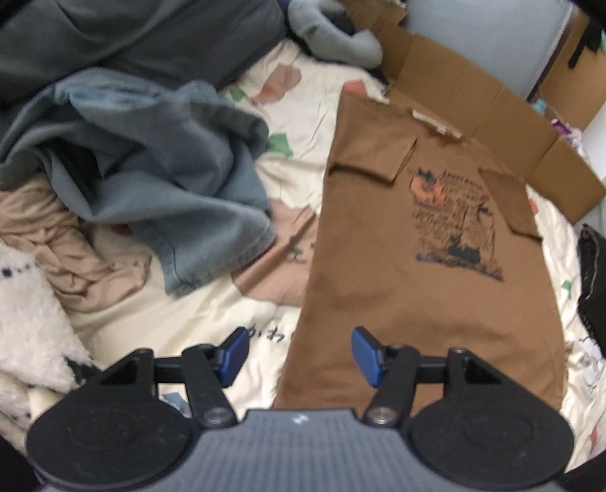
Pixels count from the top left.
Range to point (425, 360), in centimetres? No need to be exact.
From the viewpoint of this photo, point (425, 360) is 9 centimetres away.

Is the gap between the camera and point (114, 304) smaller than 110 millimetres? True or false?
False.

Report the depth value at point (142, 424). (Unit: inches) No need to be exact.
The distance from the camera to point (142, 424) is 2 inches.

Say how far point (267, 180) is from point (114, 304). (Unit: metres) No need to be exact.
From point (267, 180) to point (114, 304) it is 0.29 metres.

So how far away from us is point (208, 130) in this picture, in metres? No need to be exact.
The estimated depth of point (208, 130) from the camera is 0.29 metres.

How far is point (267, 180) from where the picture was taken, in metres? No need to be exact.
The range from the camera to point (267, 180) is 0.42 metres.

